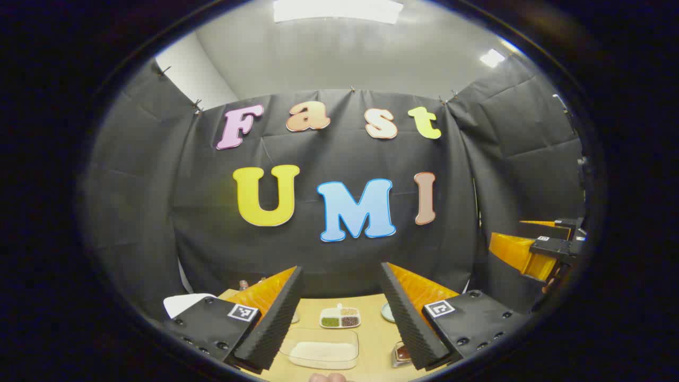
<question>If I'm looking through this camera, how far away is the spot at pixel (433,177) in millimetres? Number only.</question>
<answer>840</answer>
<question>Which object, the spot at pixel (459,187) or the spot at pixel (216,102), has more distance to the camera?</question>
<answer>spot at pixel (216,102)</answer>
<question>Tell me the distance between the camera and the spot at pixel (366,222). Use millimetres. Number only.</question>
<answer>824</answer>
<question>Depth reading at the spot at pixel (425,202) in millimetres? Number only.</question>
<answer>830</answer>
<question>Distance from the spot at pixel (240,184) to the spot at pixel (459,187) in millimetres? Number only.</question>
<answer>1146</answer>
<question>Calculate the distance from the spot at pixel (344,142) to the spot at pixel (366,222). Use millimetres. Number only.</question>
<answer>486</answer>
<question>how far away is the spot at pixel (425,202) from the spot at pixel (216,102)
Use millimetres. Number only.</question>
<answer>2477</answer>
